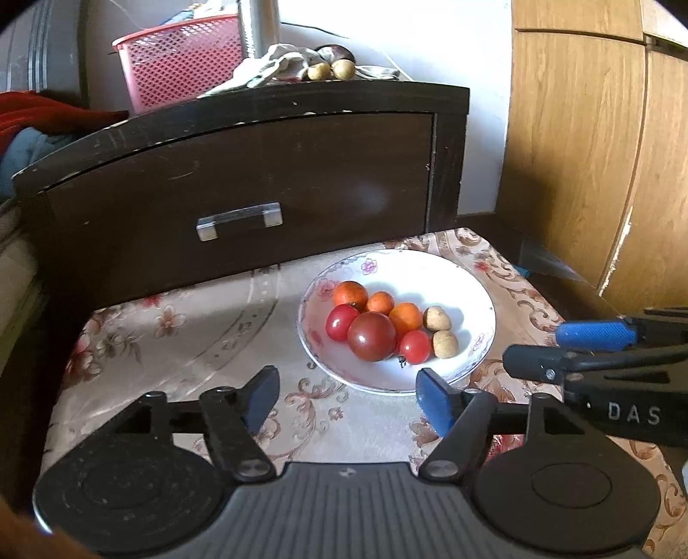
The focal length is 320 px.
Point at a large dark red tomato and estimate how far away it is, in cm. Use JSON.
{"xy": [371, 336], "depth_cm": 25.6}
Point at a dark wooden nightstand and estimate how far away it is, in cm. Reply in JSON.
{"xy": [241, 181], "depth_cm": 30.4}
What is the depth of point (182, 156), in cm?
26.7
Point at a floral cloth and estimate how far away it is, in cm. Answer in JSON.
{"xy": [194, 344], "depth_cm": 30.7}
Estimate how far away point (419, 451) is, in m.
0.220
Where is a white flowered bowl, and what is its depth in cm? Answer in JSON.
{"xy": [452, 275], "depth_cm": 32.7}
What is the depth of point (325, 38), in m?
0.524
